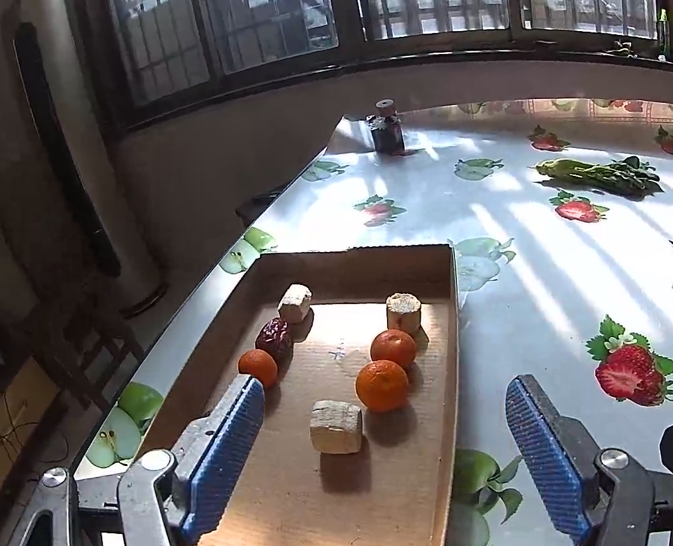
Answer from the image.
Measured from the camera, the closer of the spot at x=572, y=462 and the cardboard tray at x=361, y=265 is the spot at x=572, y=462.
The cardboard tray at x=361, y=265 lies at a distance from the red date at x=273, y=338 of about 11.7cm.
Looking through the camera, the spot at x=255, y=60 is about 153.4cm away.
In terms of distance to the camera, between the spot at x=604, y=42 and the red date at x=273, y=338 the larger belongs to the spot at x=604, y=42.
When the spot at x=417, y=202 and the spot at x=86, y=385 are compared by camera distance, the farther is the spot at x=86, y=385.
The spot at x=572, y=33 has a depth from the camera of 101.0cm.
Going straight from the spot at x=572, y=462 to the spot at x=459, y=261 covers 33.0cm.
